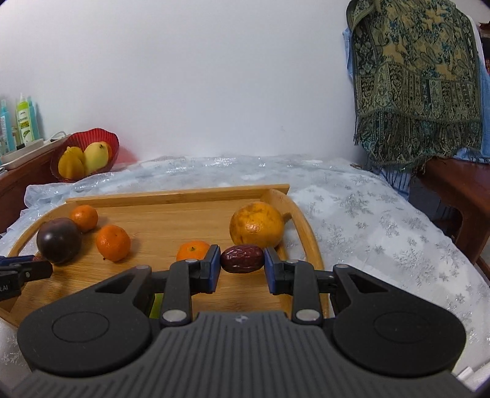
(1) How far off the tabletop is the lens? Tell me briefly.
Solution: It's 15.5 cm up.
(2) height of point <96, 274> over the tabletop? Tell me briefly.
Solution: It's 0.0 cm up.
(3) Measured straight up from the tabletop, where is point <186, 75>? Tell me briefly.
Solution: It's 21.1 cm up.
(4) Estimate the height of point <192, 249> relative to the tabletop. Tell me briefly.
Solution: Its height is 3.0 cm.
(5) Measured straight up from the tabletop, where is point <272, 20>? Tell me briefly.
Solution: It's 37.4 cm up.
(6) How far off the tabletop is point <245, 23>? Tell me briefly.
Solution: It's 35.9 cm up.
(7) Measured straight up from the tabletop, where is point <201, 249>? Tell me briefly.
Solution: It's 3.0 cm up.
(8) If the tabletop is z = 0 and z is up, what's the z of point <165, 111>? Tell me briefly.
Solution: Its height is 11.0 cm.
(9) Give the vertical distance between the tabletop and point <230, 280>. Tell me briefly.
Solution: It's 0.0 cm up.
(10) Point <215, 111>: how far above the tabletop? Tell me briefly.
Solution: Its height is 10.0 cm.
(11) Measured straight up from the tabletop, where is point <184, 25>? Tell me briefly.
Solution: Its height is 36.5 cm.
